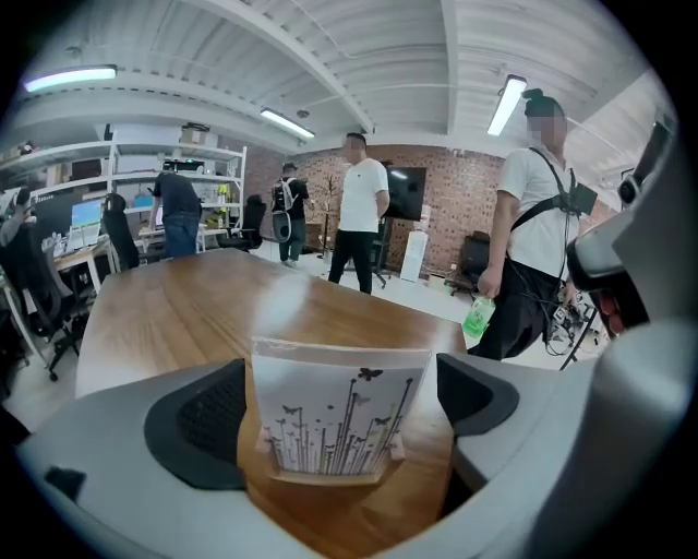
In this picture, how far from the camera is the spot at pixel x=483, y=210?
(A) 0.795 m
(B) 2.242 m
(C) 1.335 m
B
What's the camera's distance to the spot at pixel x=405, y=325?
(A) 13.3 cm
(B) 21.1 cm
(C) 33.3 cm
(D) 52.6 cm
C
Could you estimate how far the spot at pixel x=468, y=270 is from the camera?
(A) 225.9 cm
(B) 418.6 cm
A
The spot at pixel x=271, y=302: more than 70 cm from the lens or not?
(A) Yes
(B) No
B
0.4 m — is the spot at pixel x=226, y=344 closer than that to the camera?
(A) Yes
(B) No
A
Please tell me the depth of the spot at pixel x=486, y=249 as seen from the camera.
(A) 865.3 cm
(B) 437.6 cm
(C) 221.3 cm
C
